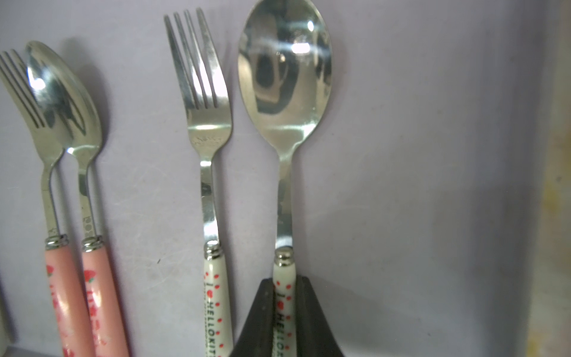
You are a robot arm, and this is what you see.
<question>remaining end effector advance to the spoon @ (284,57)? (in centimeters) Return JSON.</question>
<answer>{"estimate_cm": 2.9}</answer>
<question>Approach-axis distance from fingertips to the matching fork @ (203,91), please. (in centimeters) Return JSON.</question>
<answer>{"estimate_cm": 3.7}</answer>
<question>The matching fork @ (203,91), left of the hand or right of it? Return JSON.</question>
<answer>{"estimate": "left"}</answer>
